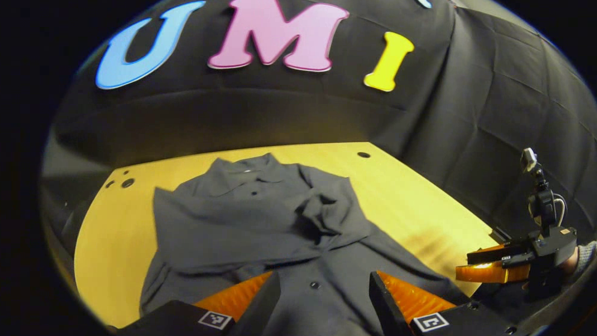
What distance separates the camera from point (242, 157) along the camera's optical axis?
61.5 centimetres

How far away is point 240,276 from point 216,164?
396 mm

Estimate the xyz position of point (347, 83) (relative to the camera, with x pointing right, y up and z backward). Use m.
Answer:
(0.156, 0.337, -0.596)

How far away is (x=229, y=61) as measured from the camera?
1.437 feet

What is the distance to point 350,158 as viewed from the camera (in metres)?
0.666

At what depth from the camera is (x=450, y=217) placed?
40.6 cm

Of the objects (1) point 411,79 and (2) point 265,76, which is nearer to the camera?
(2) point 265,76

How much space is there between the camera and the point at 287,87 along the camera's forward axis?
55.2cm

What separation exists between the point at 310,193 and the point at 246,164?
23.7cm

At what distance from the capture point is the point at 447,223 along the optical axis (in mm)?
383

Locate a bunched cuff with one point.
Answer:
(325,207)

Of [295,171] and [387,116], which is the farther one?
[387,116]

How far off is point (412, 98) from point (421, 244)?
0.688m

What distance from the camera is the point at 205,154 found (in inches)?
24.59

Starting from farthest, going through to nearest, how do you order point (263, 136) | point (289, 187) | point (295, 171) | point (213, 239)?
point (263, 136) > point (295, 171) > point (289, 187) > point (213, 239)

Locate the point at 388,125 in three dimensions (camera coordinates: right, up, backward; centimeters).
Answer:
(39.0, 22.6, -76.9)

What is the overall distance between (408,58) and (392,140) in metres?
0.437

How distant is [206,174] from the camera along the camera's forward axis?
509mm
